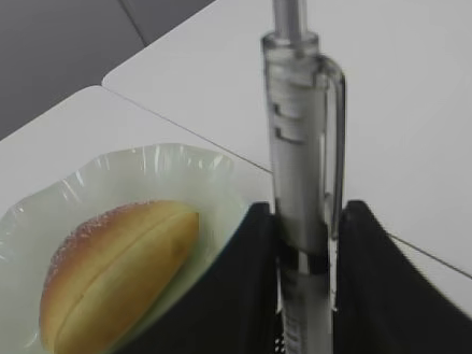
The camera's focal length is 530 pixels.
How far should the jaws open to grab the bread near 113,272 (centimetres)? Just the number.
7.0
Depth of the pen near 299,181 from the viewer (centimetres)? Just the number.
10.2
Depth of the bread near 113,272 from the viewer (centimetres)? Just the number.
32.1
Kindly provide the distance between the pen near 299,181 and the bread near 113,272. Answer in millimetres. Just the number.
262
